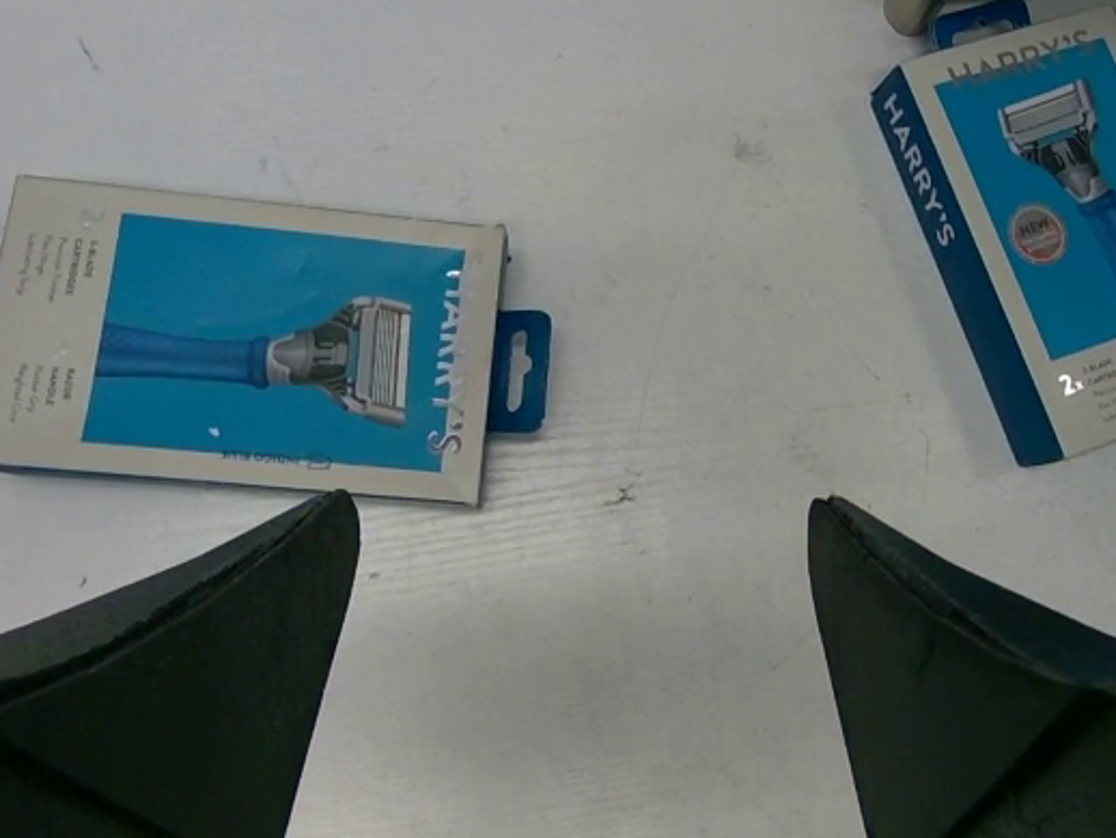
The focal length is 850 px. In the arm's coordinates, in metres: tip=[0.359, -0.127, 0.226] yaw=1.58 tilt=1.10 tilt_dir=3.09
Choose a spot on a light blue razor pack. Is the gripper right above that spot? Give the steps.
Light blue razor pack: at (1108, 326)
Going straight down, the gripper lands at: (546, 556)
Gap right in the picture ≈ 0.237 m
Gap up in the picture ≈ 0.100 m
Picture right, in the arm's axes = (cos(yaw), sin(yaw)) = (cos(1.58), sin(1.58)) = (-0.009, 1.000)
Picture up, in the arm's axes = (-sin(yaw), cos(yaw)) = (-1.000, -0.009)
Move = gap right * picture right + gap up * picture up = 0.237 * (-0.009, 1.000) + 0.100 * (-1.000, -0.009) = (-0.102, 0.236) m
Goal = tip + move = (0.359, -0.127) + (-0.102, 0.236) = (0.257, 0.109) m
Distance to move = sqrt((-0.102)^2 + 0.236^2) = 0.257 m
Lined up (within 0.02 m)? 0.257 >= 0.02, so no
